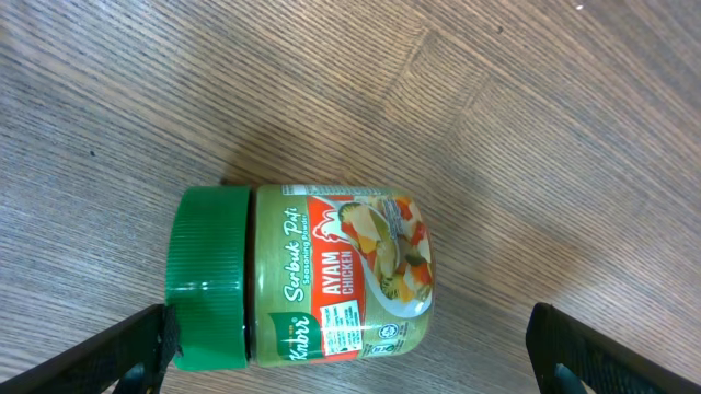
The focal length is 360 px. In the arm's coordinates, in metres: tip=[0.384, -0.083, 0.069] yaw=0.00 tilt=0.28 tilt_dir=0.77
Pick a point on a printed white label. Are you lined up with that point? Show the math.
Printed white label: pixel (342, 313)
Spot straight below the gripper: (335, 287)
Gap right in the picture ≈ 0.002 m
Gap up in the picture ≈ -0.009 m
Picture right, in the arm's axes = (cos(yaw), sin(yaw)) = (cos(0.00), sin(0.00)) = (1.000, 0.000)
Picture up, in the arm's axes = (-sin(yaw), cos(yaw)) = (0.000, 1.000)
Move = gap right · picture right + gap up · picture up = 0.002 · (1.000, 0.000) + (-0.009) · (0.000, 1.000) = (0.002, -0.009) m
New position = tip + move = (0.384, -0.083) + (0.002, -0.009) = (0.386, -0.092) m
Length of the move = √(0.002² + (-0.009)²) = 0.009 m
Lined up (within 0.02 m)? 0.009 < 0.02, so yes
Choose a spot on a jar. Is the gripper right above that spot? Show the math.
Jar: pixel (300, 273)
Spot straight below the gripper: (335, 287)
Gap right in the picture ≈ -0.011 m
Gap up in the picture ≈ 0.005 m
Picture right, in the arm's axes = (cos(yaw), sin(yaw)) = (cos(0.00), sin(0.00)) = (1.000, 0.000)
Picture up, in the arm's axes = (-sin(yaw), cos(yaw)) = (0.000, 1.000)
Move = gap right · picture right + gap up · picture up = -0.011 · (1.000, 0.000) + 0.005 · (0.000, 1.000) = (-0.011, 0.005) m
New position = tip + move = (0.384, -0.083) + (-0.011, 0.005) = (0.373, -0.078) m
Length of the move = √((-0.011)² + 0.005²) = 0.012 m
Lined up (within 0.02 m)? 0.012 < 0.02, so yes
